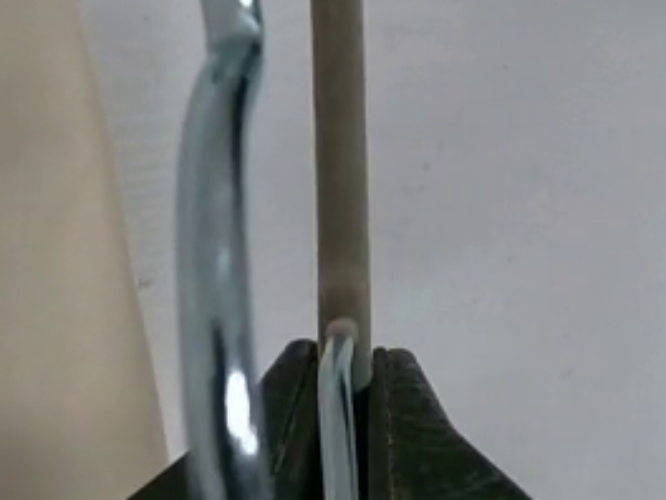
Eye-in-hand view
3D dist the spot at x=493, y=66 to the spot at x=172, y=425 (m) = 0.149
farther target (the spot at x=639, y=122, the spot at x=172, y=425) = spot at x=639, y=122
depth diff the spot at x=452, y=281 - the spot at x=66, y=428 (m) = 0.095
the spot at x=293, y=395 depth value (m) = 0.118
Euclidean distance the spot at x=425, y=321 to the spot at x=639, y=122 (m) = 0.127
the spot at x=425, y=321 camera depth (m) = 0.301
